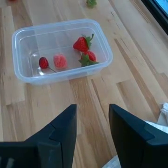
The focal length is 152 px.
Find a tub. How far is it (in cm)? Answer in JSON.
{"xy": [62, 50], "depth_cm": 33.9}
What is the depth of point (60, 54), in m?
0.314
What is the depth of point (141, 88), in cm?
31.0
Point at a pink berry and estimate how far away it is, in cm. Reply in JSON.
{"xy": [60, 61], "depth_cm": 31.0}
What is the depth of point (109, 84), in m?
0.308
